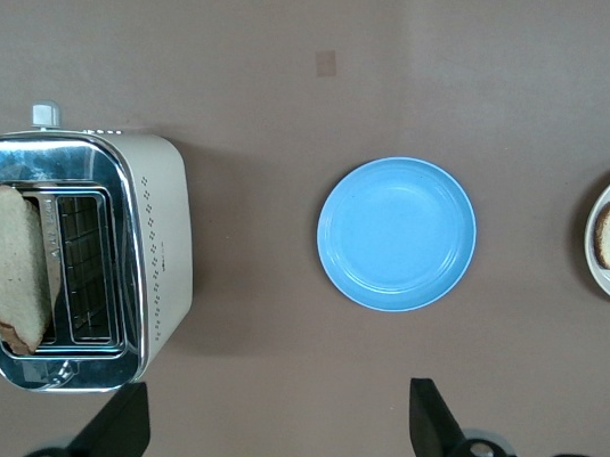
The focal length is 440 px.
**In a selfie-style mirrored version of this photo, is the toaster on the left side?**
No

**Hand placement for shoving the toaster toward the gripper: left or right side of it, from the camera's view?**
Left

